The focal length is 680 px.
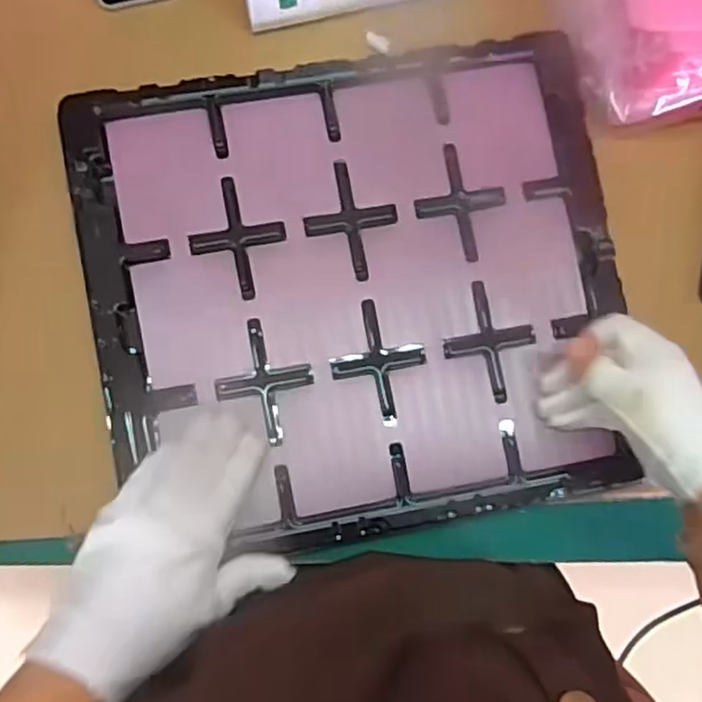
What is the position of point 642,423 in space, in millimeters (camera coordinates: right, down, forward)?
(175, 44, 399)

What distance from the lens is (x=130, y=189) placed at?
493mm

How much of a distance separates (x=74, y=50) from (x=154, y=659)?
1.454ft

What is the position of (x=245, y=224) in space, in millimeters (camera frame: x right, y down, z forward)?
(-74, -88, 496)

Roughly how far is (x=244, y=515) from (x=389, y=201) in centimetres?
24.6

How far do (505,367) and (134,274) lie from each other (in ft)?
0.875

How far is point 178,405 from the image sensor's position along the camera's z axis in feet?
1.544

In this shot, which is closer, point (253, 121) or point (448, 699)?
point (448, 699)

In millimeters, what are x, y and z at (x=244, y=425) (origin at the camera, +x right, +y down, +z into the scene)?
(-72, 53, 465)

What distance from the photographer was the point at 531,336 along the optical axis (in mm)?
489

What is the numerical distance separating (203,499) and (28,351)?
0.162 meters

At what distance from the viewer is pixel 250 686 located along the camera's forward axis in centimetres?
32.4

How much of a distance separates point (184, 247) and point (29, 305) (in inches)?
4.44

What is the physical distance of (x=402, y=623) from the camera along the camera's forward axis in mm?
368

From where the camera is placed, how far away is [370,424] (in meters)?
0.472

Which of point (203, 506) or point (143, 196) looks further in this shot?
point (143, 196)

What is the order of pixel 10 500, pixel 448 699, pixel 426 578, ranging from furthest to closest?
pixel 10 500
pixel 426 578
pixel 448 699

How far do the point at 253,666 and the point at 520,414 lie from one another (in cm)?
24.9

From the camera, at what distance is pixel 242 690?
321 mm

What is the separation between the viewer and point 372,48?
54.2 cm

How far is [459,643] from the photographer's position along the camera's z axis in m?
0.340

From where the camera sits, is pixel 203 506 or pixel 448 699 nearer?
pixel 448 699

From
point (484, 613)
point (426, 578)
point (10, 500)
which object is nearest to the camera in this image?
point (484, 613)
